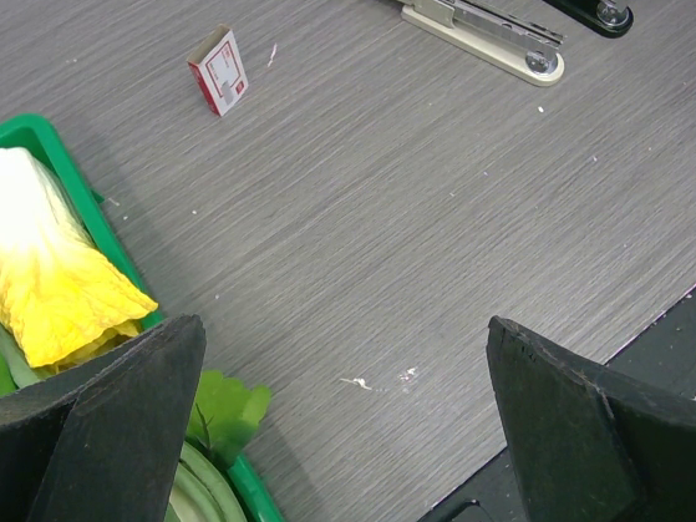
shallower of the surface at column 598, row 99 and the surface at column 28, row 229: The surface at column 28, row 229.
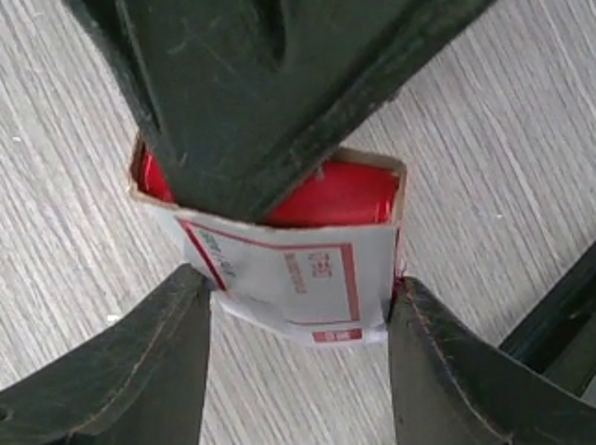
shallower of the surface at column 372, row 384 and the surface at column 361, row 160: The surface at column 361, row 160.
